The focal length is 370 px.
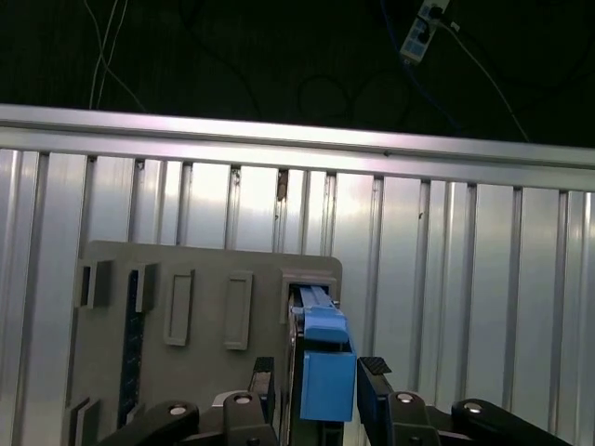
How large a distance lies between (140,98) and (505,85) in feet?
3.767

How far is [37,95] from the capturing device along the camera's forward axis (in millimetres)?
1157

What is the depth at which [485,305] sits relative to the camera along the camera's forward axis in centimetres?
30.7

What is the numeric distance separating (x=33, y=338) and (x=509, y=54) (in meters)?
1.396

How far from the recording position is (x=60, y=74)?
1.156 meters

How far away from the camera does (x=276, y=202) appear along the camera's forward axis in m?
0.308

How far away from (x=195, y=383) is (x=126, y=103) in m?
1.096

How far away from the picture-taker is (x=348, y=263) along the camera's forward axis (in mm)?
306

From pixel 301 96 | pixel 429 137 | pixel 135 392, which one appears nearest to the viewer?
pixel 135 392

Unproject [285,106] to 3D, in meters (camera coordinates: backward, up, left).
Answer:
(-1.142, 0.374, 0.029)

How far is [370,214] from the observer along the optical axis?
30.8 cm

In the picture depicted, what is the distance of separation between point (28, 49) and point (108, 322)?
1286 mm

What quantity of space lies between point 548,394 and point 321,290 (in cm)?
22.6

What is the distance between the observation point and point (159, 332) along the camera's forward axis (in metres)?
0.290

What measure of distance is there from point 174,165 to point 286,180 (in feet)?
0.309

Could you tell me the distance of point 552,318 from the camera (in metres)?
0.308

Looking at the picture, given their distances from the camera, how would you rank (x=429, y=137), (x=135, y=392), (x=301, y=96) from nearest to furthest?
(x=135, y=392), (x=429, y=137), (x=301, y=96)

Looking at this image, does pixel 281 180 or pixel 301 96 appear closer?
pixel 281 180

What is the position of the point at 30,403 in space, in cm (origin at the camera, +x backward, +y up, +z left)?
(-29.6, -14.3, 21.5)

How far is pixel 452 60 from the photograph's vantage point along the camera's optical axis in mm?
1152

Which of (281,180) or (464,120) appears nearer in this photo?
(281,180)

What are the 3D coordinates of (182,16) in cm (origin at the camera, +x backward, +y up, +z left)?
(-115.0, 66.4, 35.4)
